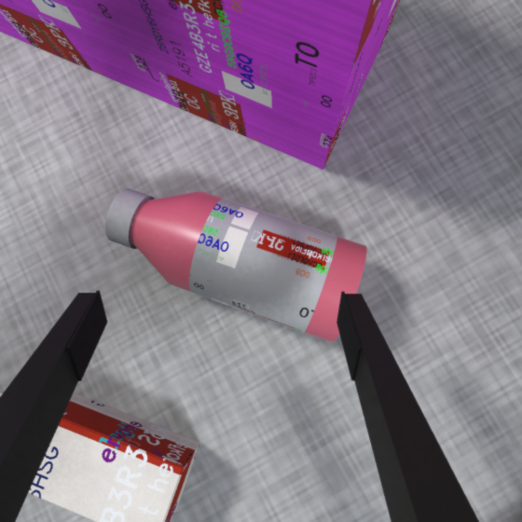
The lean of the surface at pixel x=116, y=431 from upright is 0 degrees.
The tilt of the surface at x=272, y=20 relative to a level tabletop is 90 degrees.
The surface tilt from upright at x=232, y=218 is 59 degrees.
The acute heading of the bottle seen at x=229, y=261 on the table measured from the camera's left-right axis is 20 degrees.
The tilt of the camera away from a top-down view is 9 degrees.
